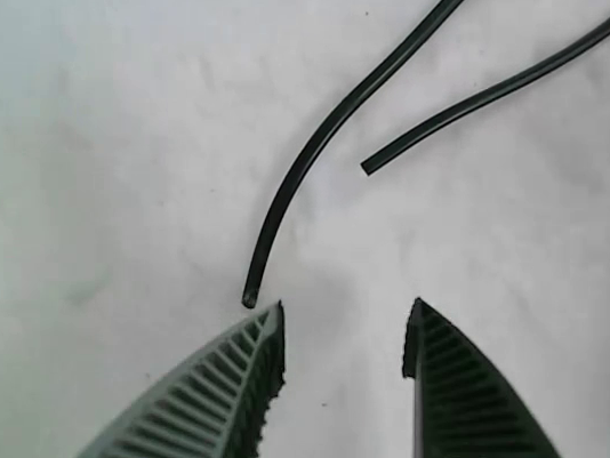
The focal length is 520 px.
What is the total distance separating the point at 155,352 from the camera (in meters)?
0.151

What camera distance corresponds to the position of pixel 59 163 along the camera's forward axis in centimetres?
15.6

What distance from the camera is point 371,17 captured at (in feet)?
0.455

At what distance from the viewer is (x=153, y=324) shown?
0.497ft

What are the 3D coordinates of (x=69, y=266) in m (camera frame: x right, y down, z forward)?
(-0.071, 0.011, 0.156)

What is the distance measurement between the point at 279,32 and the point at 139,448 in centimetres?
10.9

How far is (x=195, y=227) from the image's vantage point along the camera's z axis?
149 mm

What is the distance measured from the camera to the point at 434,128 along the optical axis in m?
0.134

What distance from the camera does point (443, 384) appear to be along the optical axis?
0.100 meters

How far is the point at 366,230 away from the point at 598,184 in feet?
0.192

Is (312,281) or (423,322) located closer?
(423,322)

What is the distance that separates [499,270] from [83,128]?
0.124 metres

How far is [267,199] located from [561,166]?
0.251 feet

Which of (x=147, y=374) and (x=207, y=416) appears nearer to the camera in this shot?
(x=207, y=416)

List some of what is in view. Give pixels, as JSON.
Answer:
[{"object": "dark wire", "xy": [289, 186]}]

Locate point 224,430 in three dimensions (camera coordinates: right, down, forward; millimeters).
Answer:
(-14, 35, 90)

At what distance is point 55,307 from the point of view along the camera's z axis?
157mm
